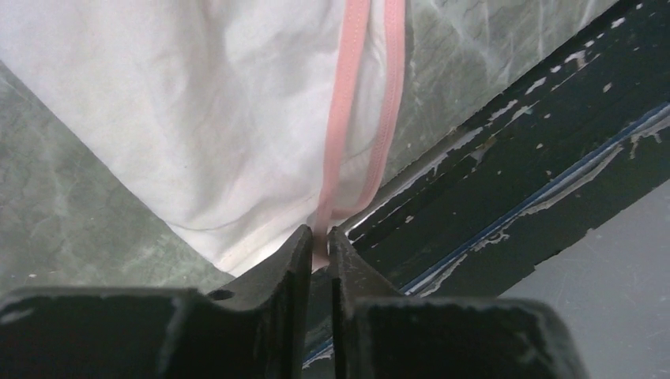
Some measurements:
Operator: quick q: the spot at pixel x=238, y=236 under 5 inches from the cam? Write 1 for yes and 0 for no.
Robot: 0
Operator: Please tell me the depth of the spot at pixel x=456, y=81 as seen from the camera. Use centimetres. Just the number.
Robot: 15.3
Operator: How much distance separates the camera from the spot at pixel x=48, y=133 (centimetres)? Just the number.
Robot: 13.0
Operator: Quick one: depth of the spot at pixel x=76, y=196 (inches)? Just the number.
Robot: 5.6
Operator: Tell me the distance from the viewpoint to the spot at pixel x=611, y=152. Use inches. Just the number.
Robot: 7.3
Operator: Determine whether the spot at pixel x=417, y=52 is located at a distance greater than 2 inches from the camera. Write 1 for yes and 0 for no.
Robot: 1
